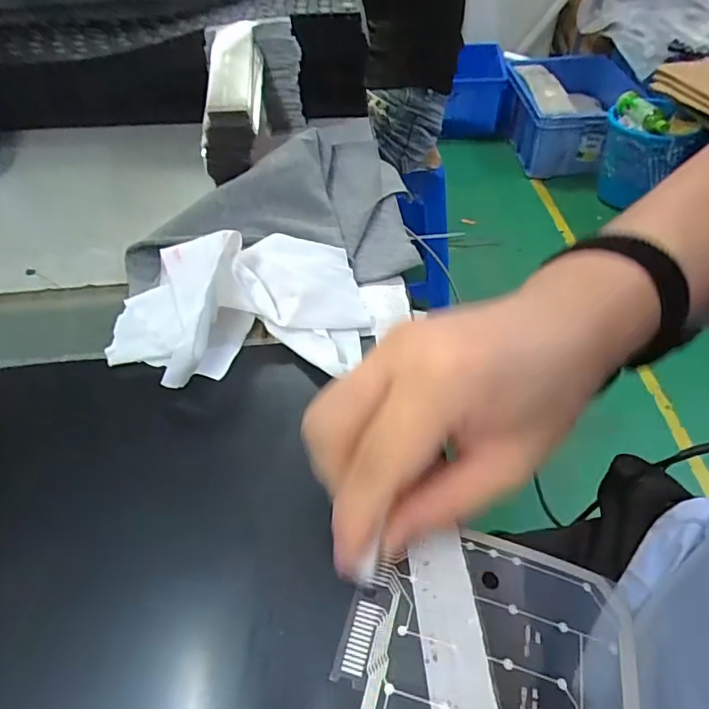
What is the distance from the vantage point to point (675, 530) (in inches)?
15.33

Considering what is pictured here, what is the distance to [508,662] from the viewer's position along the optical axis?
0.601ft

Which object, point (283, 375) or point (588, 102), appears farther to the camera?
point (588, 102)

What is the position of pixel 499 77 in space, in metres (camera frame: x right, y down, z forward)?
(0.645, -1.234, 2.331)

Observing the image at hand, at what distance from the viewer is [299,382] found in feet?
0.976

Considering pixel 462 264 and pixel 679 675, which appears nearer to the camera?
pixel 679 675

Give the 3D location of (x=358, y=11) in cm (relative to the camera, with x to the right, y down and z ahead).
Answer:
(0.3, -27.8, 42.4)

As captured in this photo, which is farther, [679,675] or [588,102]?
[588,102]

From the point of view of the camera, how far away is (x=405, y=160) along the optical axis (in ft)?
3.824

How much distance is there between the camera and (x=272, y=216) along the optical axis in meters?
0.350

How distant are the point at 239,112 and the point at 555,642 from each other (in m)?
0.349

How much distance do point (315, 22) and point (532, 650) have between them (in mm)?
450

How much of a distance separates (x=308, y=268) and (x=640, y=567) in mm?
317

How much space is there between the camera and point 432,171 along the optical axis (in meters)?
1.219

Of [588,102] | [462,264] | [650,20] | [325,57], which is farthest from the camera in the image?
[588,102]

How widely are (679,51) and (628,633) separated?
2582 mm

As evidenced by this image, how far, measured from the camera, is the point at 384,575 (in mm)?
203

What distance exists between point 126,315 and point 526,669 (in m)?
0.242

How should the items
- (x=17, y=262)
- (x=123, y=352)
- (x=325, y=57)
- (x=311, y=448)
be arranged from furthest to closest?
1. (x=325, y=57)
2. (x=17, y=262)
3. (x=123, y=352)
4. (x=311, y=448)

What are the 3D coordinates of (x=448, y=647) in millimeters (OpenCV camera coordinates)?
(33, 104, 186)

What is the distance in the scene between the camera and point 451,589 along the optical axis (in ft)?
0.654

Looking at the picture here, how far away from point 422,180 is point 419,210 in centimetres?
8.3

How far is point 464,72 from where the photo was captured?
224.2 centimetres
